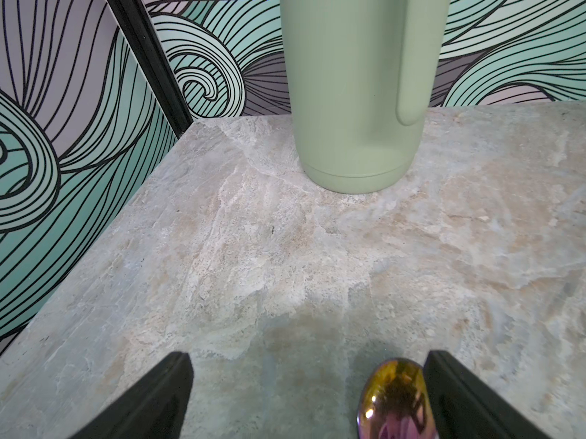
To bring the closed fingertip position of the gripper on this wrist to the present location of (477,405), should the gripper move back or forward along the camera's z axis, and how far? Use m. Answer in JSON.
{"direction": "back", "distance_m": 0.032}

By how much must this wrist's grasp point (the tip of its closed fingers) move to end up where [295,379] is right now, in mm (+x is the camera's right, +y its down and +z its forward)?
(-5, 46, 63)

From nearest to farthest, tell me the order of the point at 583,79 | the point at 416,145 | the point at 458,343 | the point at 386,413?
1. the point at 386,413
2. the point at 458,343
3. the point at 416,145
4. the point at 583,79

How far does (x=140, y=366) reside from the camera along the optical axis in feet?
0.597

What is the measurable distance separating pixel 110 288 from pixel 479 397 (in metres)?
0.276

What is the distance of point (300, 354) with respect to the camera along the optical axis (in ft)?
0.546

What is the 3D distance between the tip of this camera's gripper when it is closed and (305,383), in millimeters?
76

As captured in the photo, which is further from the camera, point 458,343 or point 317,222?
point 317,222

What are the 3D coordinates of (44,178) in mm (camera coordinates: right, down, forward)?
(-260, -40, 275)

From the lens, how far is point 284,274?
20.9 centimetres

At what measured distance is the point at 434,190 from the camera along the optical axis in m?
0.243

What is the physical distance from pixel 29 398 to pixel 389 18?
341 mm

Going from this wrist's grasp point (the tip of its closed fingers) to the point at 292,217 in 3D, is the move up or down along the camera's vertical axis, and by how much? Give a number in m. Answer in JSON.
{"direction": "up", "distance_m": 0.053}

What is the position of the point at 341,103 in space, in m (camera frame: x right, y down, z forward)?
(0.039, -0.086, 0.194)

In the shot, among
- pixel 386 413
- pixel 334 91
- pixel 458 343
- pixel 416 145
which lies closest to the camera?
pixel 386 413

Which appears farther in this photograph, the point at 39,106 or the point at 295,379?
the point at 39,106

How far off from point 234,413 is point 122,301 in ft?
0.453

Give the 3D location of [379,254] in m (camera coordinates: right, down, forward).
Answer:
(0.075, 0.028, 0.206)

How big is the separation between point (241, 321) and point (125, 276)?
0.130 meters

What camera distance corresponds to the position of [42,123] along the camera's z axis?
0.274m

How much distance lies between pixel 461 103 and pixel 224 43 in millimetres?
357

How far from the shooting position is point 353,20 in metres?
0.155

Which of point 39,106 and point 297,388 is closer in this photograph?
point 297,388

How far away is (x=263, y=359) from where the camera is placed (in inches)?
6.66

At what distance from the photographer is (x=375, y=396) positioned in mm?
131

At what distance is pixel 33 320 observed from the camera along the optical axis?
22.7cm

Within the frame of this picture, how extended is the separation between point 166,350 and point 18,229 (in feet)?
0.668
